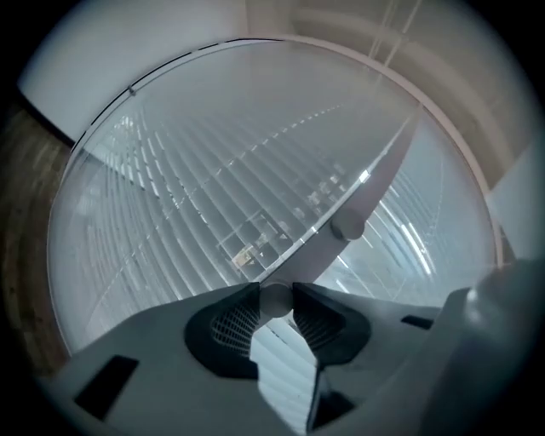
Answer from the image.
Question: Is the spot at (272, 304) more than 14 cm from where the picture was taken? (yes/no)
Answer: No

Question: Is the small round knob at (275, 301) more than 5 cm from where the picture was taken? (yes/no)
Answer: Yes

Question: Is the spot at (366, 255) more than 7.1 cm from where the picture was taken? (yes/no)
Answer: Yes

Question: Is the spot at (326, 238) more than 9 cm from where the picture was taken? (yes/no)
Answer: Yes

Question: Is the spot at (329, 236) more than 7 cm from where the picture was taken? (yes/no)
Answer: Yes

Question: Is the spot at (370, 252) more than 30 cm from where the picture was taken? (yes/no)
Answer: No

